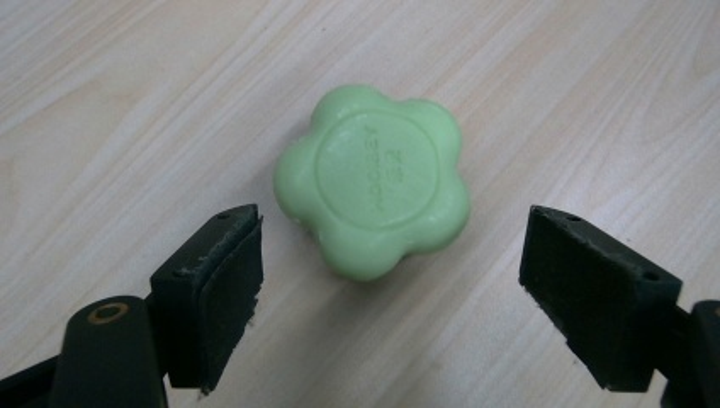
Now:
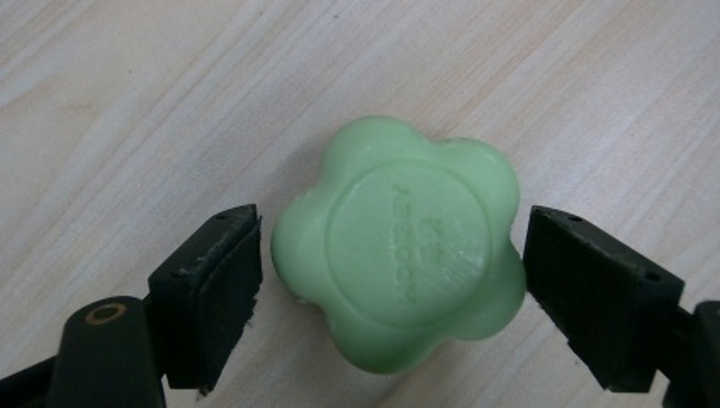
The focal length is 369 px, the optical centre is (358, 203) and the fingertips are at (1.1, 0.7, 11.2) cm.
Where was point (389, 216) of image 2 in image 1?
[362, 149]
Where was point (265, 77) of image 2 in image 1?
[269, 73]
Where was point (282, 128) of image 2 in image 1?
[282, 110]
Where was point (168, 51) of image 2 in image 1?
[193, 55]
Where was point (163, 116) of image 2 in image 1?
[188, 103]
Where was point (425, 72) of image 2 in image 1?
[393, 68]
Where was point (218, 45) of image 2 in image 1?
[232, 50]
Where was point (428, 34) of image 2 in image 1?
[396, 41]
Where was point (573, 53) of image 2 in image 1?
[507, 53]
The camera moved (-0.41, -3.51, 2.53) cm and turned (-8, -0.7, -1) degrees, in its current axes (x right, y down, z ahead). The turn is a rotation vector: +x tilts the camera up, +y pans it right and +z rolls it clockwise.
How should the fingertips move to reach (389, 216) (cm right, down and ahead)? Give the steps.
Same point in image 1: (362, 149)
Lens distortion: small
Without the rotation = (362, 149) rotated by (8, 0.7, 1) degrees = (368, 95)
Disparity in y = 95 - 216 = -121 px
Pixels from centre = 95 - 203 = -108 px
Depth = (focal length * move down - pixels from centre * move ahead) / disparity = (369 * (-3.51) - (-108) * 2.53) / (-121) = (-1295.19 - (-273.24)) / (-121) = -1021.95 / (-121) = 8.4 cm
Right of the camera = (x - centre x) * depth / focal length = (389 - 358) * 8.4 / 369 = 0.7 cm
Down from the camera = (y - centre y) * depth / focal length = (216 - 203) * 8.4 / 369 = 0.3 cm
Offset = (right, down, depth) - fingertips = (0.7, 0.3, 8.4) - (1.1, 0.7, 11.2) = (-0.4, -0.4, -2.8) cm
Would the fingertips close on that exact spot? maybe
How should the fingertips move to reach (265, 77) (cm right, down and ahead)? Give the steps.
Same point in image 1: (269, 73)
Lens distortion: small
Without the rotation = (269, 73) rotated by (8, 0.7, 1) degrees = (271, 11)
Disparity in y = 11 - 77 = -66 px
Pixels from centre = 11 - 203 = -192 px
Depth = (focal length * move down - pixels from centre * move ahead) / disparity = (369 * (-3.51) - (-192) * 2.53) / (-66) = (-1295.19 - (-485.76)) / (-66) = -809.43 / (-66) = 12.3 cm
Right of the camera = (x - centre x) * depth / focal length = (265 - 358) * 12.3 / 369 = -3.1 cm
Down from the camera = (y - centre y) * depth / focal length = (77 - 203) * 12.3 / 369 = -4.2 cm
Offset = (right, down, depth) - fingertips = (-3.1, -4.2, 12.3) - (1.1, 0.7, 11.2) = (-4.2, -4.9, 1.1) cm
Would the fingertips close on that exact spot? no
